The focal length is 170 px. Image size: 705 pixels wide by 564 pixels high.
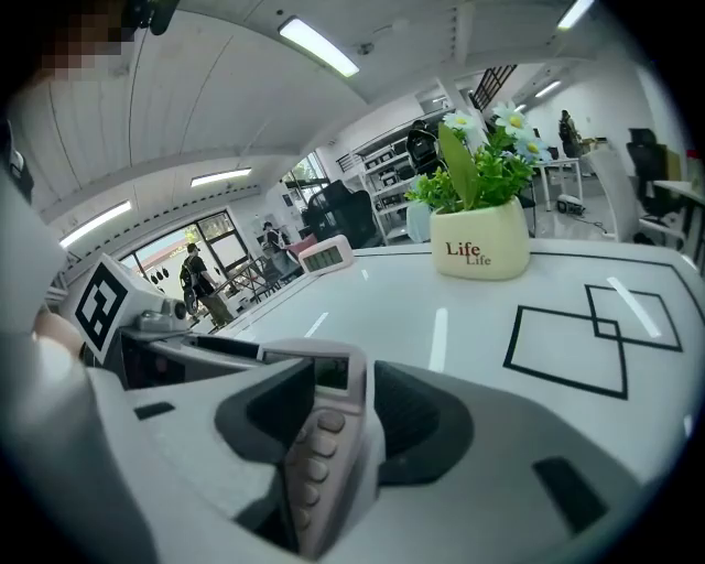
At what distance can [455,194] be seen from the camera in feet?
0.60

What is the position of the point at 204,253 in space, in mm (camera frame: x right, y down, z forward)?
(-3460, -707, 3349)

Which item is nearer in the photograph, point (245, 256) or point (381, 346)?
point (381, 346)

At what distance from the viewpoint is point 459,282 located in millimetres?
172

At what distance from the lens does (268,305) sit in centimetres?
41.5

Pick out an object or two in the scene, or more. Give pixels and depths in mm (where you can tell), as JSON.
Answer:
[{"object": "calculator", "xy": [325, 442]}, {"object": "potted plant", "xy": [479, 237], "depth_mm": 134}, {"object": "taped double square", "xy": [595, 332]}]

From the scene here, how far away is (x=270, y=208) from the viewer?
4.21 meters

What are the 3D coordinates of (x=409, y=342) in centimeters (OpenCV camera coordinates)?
(5.7, 5.3, 14.0)

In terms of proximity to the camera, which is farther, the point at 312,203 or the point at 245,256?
the point at 245,256

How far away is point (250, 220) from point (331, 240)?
15.081ft

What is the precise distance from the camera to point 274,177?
3624mm

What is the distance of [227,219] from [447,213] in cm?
502.4

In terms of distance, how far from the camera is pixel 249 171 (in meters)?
2.58

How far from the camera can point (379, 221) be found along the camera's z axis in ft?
10.01

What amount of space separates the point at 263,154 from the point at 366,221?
3.00 metres

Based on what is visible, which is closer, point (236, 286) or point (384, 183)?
point (384, 183)

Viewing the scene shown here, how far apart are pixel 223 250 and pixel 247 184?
1834 millimetres

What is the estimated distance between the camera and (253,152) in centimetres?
234.8
